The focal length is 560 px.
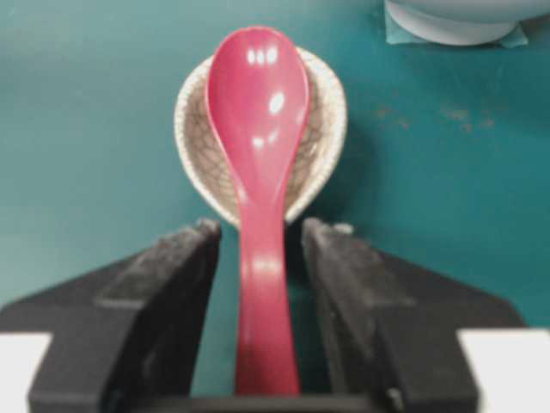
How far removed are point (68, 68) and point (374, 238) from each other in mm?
167

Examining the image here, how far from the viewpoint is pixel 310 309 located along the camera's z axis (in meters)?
0.190

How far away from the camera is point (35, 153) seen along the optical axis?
23.3 cm

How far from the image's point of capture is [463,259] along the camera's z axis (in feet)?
0.654

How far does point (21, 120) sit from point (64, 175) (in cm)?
4.1

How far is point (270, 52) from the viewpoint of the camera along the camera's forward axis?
21.8cm

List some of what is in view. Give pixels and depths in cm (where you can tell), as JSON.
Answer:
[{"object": "spoon", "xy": [259, 129]}, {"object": "speckled dish", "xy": [322, 129], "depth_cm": 21.0}]

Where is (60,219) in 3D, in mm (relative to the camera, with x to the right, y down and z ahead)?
(-81, 2, 213)

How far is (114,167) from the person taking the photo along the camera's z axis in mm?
228

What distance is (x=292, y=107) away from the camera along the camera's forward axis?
0.206 m

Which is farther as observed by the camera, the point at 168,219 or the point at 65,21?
the point at 65,21

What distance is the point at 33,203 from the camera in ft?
0.715

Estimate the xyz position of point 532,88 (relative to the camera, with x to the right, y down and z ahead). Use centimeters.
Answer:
(11.7, -5.7, 25.1)

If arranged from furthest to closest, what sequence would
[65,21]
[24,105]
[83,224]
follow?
[65,21], [24,105], [83,224]

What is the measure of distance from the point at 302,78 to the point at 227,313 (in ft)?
0.298

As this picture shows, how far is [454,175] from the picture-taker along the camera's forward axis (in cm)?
22.2

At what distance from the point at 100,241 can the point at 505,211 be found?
152mm

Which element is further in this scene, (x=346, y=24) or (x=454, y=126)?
(x=346, y=24)
